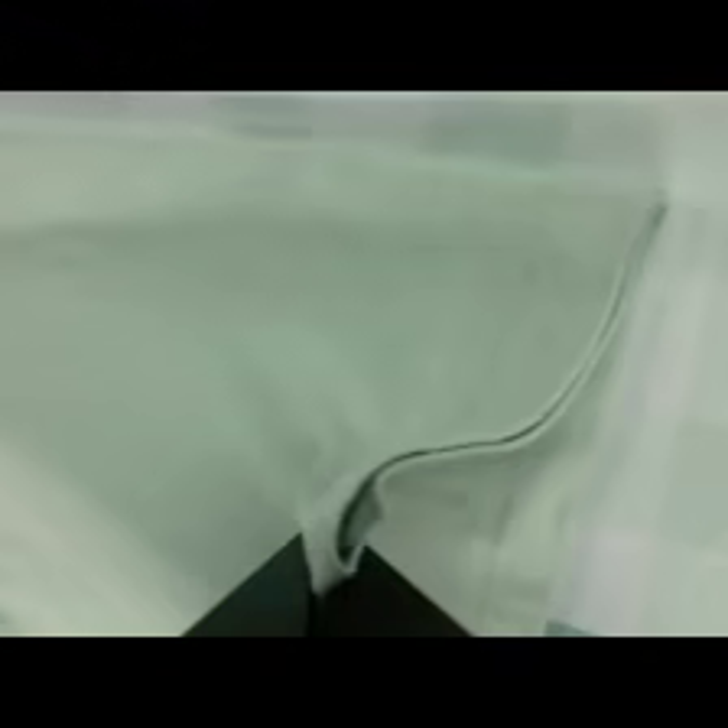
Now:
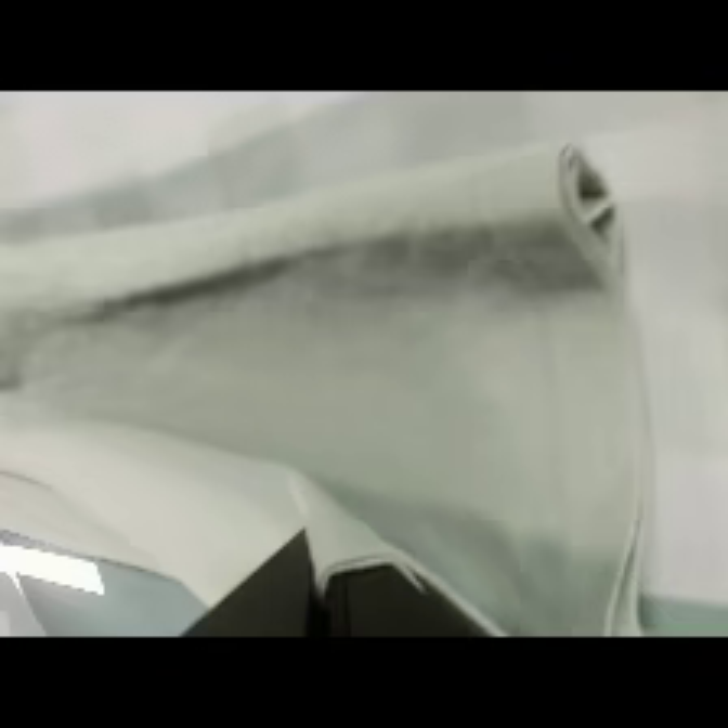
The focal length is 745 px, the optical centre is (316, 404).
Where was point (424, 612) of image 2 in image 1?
on the gripper
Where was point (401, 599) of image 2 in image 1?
on the gripper
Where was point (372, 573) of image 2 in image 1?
on the gripper
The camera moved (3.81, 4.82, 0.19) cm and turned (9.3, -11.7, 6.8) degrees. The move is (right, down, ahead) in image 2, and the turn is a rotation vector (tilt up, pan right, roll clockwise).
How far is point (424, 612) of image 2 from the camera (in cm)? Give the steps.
Same point in image 1: it moves with the camera, so can't triangulate
Estimated depth ≈ 14.0 cm
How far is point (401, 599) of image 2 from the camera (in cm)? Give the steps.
Same point in image 1: it moves with the camera, so can't triangulate
Estimated depth ≈ 14.6 cm
